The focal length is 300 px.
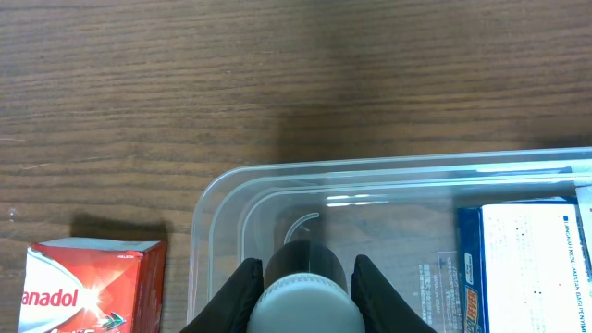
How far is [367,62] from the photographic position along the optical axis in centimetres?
20.8

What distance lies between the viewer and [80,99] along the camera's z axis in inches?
8.61

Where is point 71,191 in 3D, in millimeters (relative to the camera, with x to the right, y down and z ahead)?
(-158, 17, 208)

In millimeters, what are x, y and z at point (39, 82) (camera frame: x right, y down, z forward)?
(-195, -63, 223)

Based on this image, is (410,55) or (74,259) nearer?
(74,259)

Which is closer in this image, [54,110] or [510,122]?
[510,122]

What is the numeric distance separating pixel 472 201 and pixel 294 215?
4.42 inches

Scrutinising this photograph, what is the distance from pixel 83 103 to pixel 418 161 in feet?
0.787

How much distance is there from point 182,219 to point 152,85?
0.100m

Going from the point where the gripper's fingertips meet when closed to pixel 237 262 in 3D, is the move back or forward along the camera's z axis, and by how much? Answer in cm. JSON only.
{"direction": "forward", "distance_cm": 9.7}

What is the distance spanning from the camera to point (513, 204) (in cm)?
15.5

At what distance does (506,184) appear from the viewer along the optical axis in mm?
187

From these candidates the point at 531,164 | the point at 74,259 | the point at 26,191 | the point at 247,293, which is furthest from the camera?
the point at 26,191

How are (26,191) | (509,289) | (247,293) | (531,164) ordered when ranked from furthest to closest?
(26,191)
(531,164)
(509,289)
(247,293)

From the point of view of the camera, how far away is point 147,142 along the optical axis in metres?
0.210

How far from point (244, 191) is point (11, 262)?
16.7cm

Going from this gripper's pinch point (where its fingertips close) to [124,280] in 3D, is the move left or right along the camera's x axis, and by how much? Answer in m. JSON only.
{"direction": "left", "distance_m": 0.094}

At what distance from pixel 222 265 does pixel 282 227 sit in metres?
0.046

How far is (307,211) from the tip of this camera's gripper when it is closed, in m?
0.099

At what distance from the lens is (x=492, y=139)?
0.194 meters

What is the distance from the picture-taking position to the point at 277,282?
7.6 cm

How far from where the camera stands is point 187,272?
0.194 metres

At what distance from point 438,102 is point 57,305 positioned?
0.841 ft

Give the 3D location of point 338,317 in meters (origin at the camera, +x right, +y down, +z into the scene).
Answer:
(0.010, 0.036, 0.072)

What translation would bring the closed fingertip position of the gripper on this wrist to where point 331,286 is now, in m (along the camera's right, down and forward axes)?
(0.009, -0.004, -0.021)

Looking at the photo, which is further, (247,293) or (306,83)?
(306,83)

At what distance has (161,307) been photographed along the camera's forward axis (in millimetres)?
191
